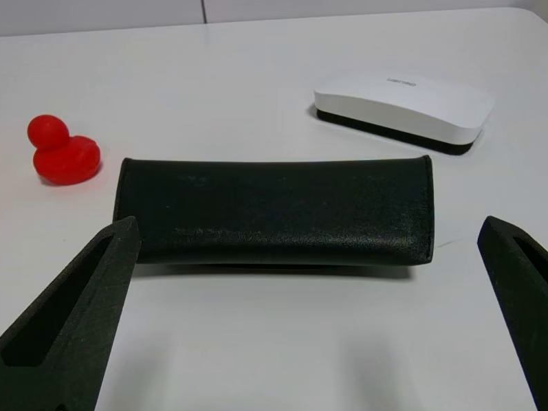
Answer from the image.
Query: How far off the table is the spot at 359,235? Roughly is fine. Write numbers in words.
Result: Thirty-two millimetres.
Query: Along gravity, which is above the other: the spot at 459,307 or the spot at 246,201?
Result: The spot at 246,201.
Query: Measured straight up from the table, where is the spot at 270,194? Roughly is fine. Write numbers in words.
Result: Forty-two millimetres.
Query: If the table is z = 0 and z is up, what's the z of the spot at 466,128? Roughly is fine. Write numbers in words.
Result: Twenty-four millimetres.
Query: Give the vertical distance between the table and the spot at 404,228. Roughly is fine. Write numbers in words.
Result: Thirty-four millimetres.
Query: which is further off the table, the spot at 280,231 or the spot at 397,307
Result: The spot at 280,231.
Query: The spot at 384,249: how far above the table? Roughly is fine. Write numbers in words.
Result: Twenty-eight millimetres.
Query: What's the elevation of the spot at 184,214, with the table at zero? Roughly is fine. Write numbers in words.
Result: Thirty-eight millimetres.
